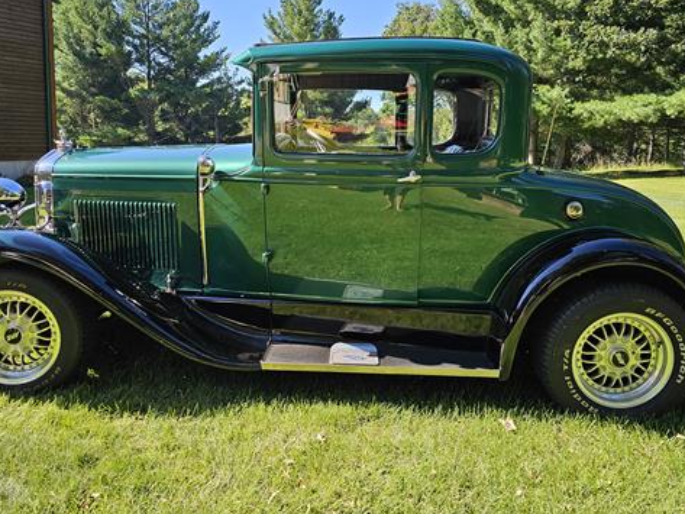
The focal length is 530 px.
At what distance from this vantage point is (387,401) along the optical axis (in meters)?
3.26

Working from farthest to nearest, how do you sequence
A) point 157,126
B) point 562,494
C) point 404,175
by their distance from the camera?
point 157,126 > point 404,175 > point 562,494

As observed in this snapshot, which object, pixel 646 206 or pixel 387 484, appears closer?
pixel 387 484

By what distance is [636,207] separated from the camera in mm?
3192

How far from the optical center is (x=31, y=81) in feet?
45.9

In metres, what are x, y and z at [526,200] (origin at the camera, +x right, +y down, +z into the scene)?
(1.07, -0.33, 3.09)

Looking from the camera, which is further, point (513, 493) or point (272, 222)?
point (272, 222)

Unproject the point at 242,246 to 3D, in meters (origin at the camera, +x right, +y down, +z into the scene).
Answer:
(-0.63, -0.07, 3.36)

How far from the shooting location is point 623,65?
1851 cm

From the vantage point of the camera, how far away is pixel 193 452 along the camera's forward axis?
2.73 m

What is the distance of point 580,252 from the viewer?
2942 millimetres

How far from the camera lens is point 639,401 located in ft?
10.1

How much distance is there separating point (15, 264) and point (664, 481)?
366cm

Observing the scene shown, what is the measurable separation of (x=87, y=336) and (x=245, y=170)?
1.37m

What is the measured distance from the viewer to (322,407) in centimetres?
314

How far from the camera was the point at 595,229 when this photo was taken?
314 centimetres

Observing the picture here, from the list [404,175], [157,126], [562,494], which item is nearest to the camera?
[562,494]

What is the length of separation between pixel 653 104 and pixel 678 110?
73 cm

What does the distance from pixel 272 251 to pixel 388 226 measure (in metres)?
0.74

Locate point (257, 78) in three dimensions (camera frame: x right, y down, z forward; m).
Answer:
(-0.50, -1.05, 3.10)

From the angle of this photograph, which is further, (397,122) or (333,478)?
(397,122)

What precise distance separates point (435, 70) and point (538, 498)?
88.0 inches

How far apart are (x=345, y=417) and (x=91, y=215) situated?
2.16 meters
